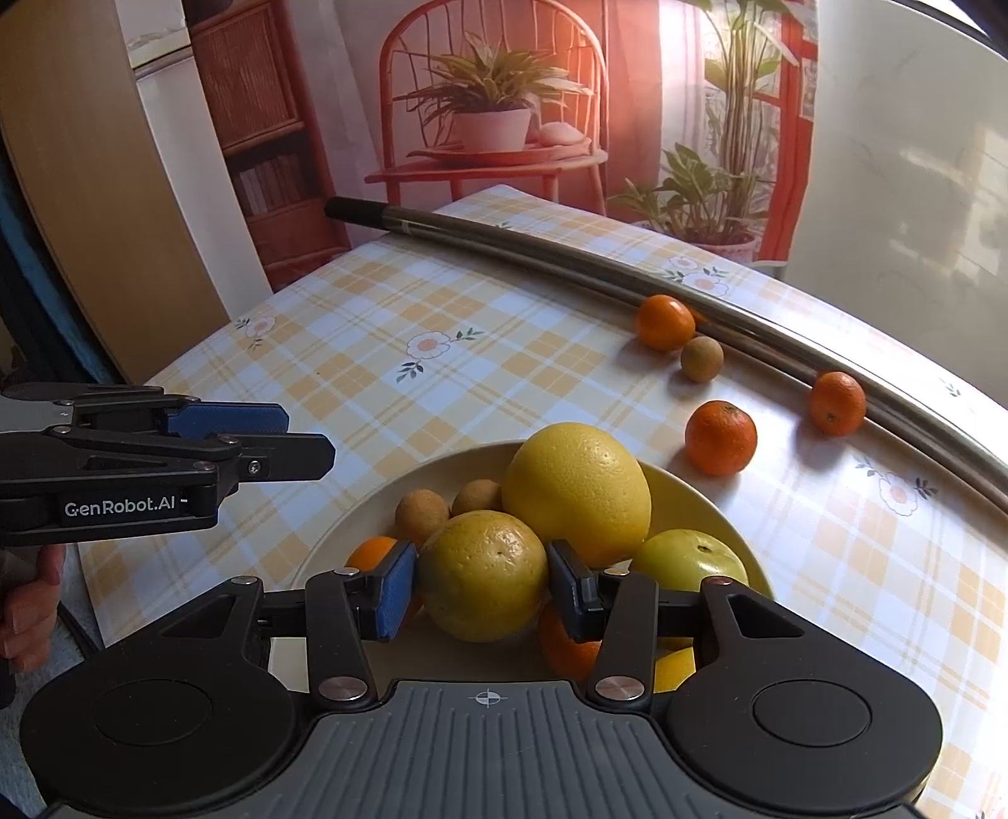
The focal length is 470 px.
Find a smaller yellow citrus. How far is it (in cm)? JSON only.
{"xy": [483, 578], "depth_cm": 12.1}
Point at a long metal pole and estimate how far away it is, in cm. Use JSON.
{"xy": [567, 259], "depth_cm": 33.9}
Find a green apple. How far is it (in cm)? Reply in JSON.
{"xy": [690, 561], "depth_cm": 14.6}
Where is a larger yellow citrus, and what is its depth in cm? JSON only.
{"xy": [576, 485], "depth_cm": 16.5}
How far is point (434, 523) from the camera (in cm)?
19.1
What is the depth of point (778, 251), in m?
0.896
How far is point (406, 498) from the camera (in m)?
0.202
